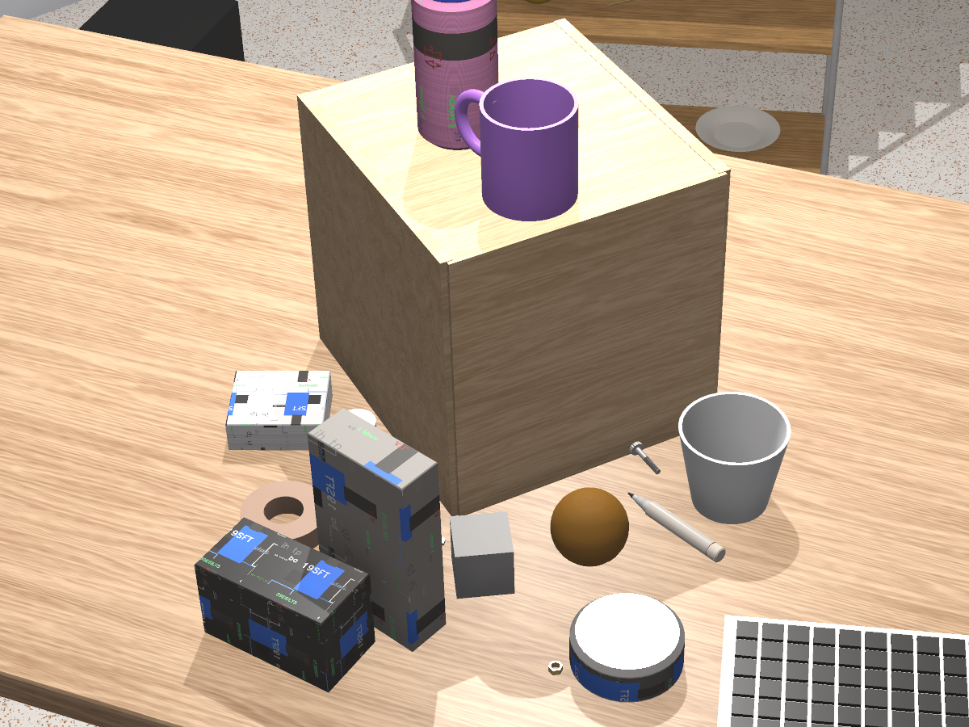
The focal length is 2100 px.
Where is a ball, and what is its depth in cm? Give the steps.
Pixel: (589, 527)
Edge pixels: (572, 492), (607, 562)
Size in the image = √((607 − 572)² + (562 − 492)²) = 78 px
Physical size ≈ 6.0 cm
Depth = focal length × physical size / size in the image = 2100 × 6.0 / 78 = 161.5 cm
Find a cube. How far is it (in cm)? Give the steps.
Pixel: (482, 555)
Edge pixels: (478, 513), (486, 596)
Size in the image = √((486 − 478)² + (596 − 513)²) = 83 px
Physical size ≈ 6.3 cm
Depth = focal length × physical size / size in the image = 2100 × 6.3 / 83 = 159.4 cm
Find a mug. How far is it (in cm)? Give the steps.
Pixel: (521, 156)
Edge pixels: (516, 78), (516, 220)
Size in the image = 220 − 78 = 142 px
Physical size ≈ 10.7 cm
Depth = focal length × physical size / size in the image = 2100 × 10.7 / 142 = 158.2 cm
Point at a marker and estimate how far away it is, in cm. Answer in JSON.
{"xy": [681, 528], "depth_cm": 166.3}
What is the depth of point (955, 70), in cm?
393.7
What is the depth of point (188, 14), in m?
3.500
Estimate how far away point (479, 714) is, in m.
1.535
